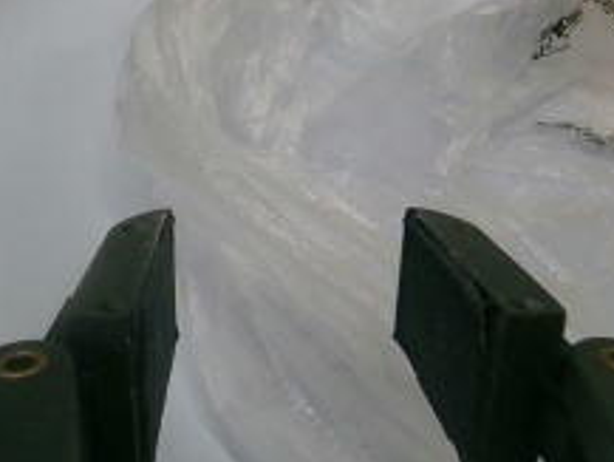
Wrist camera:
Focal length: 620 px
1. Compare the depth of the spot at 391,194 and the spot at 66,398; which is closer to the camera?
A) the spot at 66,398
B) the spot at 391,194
A)
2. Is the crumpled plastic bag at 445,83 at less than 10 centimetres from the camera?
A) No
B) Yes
A)
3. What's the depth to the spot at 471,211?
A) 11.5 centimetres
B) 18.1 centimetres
B)
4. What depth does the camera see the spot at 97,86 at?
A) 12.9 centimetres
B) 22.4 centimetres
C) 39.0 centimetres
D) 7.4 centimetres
B)
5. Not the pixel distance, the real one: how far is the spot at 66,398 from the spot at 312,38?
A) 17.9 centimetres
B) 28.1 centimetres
A)
